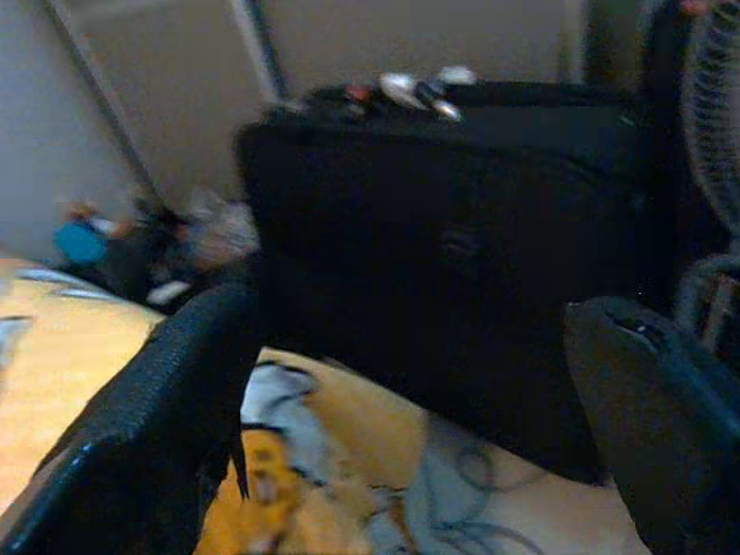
I need to know which is nearer the camera, pixel column 253, row 129 or pixel column 677, row 494.
pixel column 677, row 494
I need to know which is nearer the camera, pixel column 330, row 414 or pixel column 280, row 246.
pixel column 330, row 414
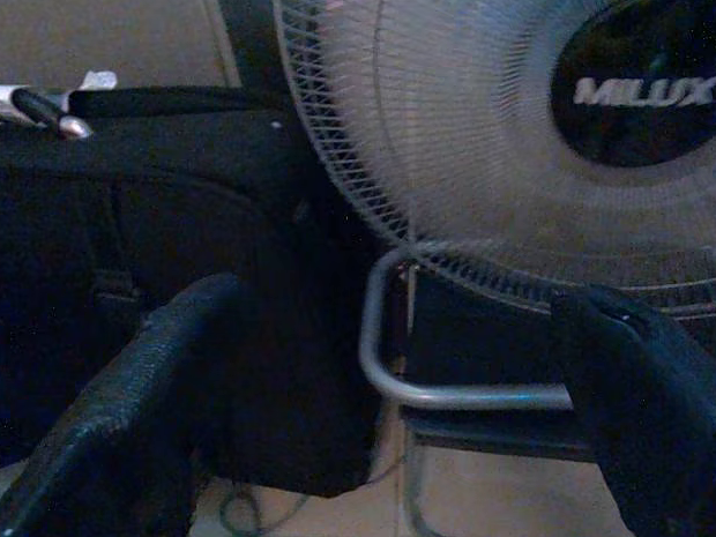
I need to know which is nearer the camera, pixel column 498, row 216 or pixel column 675, row 118.
pixel column 675, row 118
I need to know which is nearer the camera, pixel column 74, row 191 or pixel column 446, row 47.
pixel column 446, row 47
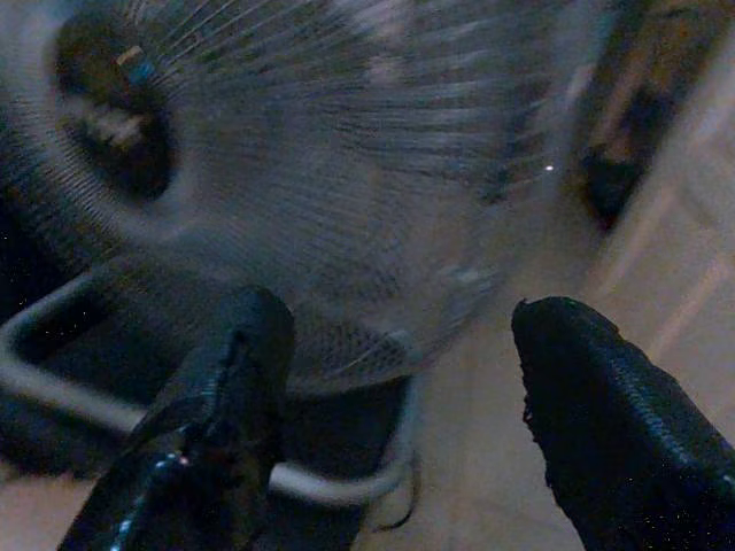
I need to know which is nearer the camera, pixel column 373, row 347 or pixel column 386, row 454.
pixel column 373, row 347
I need to know which is nearer the camera, pixel column 374, row 308 or pixel column 347, row 138.
pixel column 347, row 138
